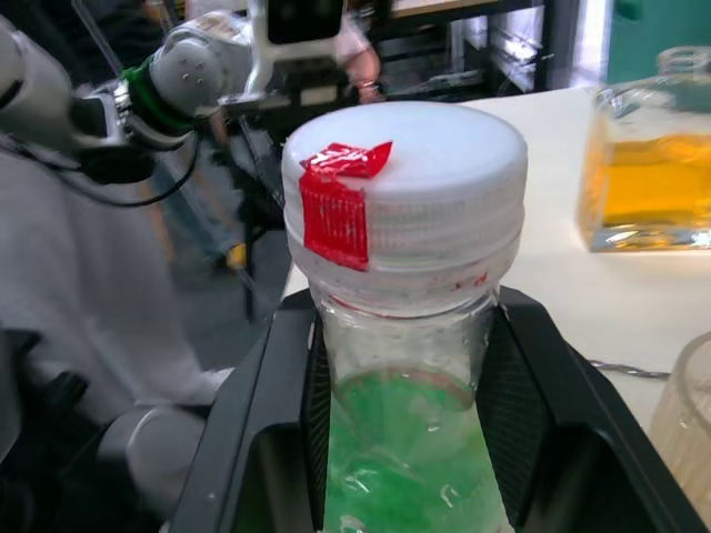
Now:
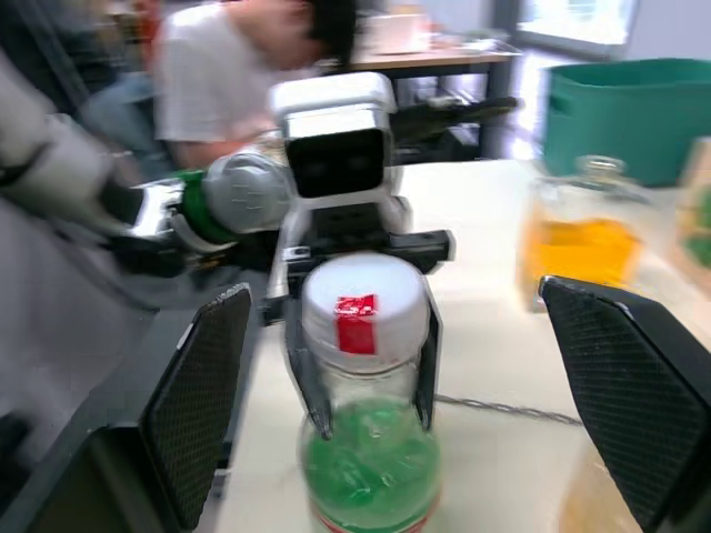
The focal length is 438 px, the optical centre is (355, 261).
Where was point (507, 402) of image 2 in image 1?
hidden
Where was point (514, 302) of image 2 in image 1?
[574, 243]
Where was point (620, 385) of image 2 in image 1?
on the gripper
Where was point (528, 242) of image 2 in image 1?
[590, 170]
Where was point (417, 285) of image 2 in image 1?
moved
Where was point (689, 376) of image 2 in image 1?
on the gripper
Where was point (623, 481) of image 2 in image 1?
on the gripper
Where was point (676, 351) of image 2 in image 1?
on the gripper
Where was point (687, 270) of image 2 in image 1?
out of view
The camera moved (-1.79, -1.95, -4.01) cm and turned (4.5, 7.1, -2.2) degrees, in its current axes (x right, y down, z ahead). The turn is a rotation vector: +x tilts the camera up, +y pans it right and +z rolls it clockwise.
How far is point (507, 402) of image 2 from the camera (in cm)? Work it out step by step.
In image 1: hidden, so can't triangulate
Depth by eye ≈ 32.1 cm
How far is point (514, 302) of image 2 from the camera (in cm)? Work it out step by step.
In image 1: (574, 243)
Lens distortion: small
Corrected for the turn = (574, 243) rotated by (-4.5, -7.1, 2.2) degrees = (510, 284)
Shift in y = 284 − 302 = -18 px
Pixels from centre = 284 − 261 = 23 px
Depth = (focal length × move down − pixels from centre × move ahead) ÷ shift = (438 × (-1.95) − 23 × (-4.01)) ÷ (-18) = (-854.1 − (-92.23)) ÷ (-18) = -761.87 ÷ (-18) = 42.3 cm
